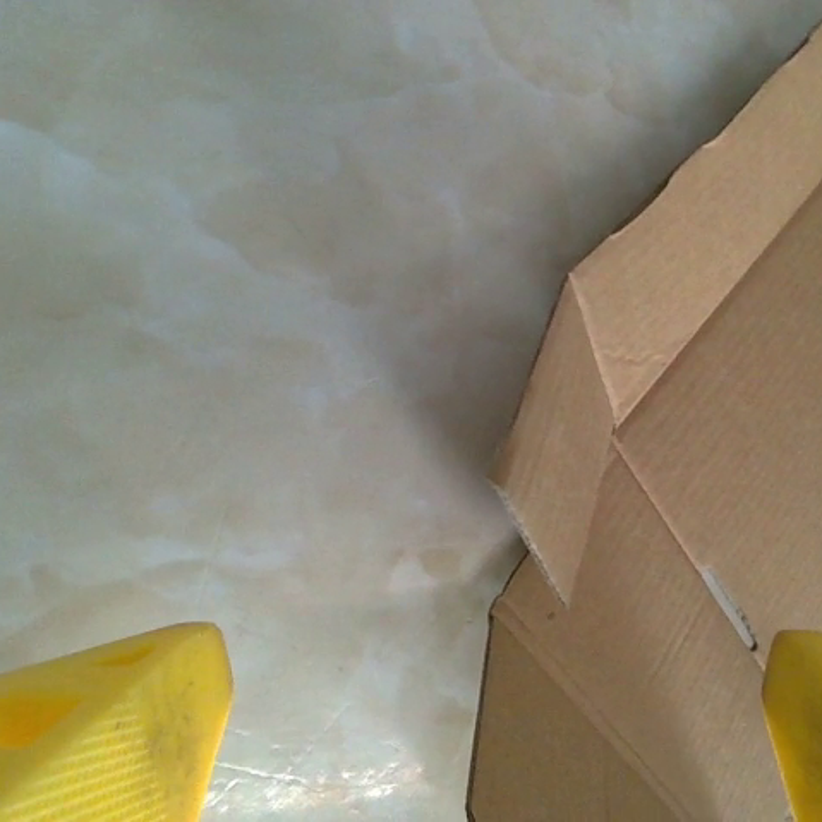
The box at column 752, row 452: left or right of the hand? Easy: right.
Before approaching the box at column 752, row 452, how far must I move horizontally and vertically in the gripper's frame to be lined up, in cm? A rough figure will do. Go 8 centimeters to the right and 3 centimeters down.
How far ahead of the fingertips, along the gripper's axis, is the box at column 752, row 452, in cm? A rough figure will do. 11 centimeters ahead.
